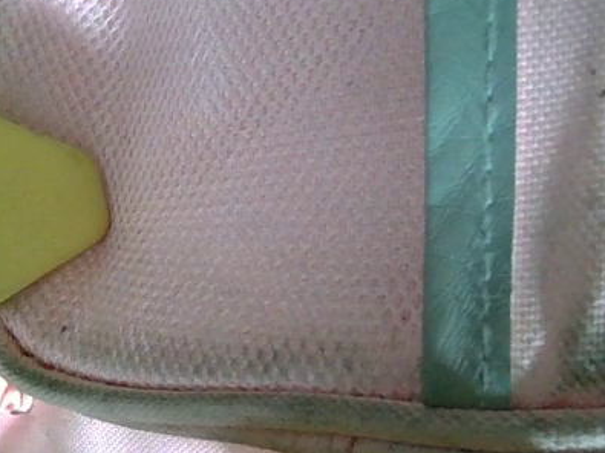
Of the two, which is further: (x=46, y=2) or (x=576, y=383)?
(x=46, y=2)

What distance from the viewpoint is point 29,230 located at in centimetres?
8.3

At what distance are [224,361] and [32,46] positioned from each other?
60mm

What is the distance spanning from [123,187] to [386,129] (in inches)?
1.62

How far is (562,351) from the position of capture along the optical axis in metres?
0.063

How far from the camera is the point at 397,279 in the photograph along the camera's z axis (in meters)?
0.067

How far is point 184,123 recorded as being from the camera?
8.5 centimetres

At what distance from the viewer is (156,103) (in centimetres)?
8.8

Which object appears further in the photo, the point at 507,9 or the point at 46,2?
the point at 46,2

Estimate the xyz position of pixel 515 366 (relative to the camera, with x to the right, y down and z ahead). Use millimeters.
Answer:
(23, 15, 63)

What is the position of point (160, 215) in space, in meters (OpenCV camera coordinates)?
(-0.020, -0.002, 0.085)

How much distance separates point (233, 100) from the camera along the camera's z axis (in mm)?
81

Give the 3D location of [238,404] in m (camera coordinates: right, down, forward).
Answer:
(-0.008, 0.022, 0.072)

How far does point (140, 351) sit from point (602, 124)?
0.209 ft

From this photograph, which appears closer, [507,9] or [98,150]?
[507,9]

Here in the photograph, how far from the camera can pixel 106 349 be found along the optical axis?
8.3cm

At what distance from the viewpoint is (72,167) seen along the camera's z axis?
89 millimetres

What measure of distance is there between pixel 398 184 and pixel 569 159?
0.062 feet

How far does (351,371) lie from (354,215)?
18 mm

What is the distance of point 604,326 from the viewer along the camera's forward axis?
0.202 feet
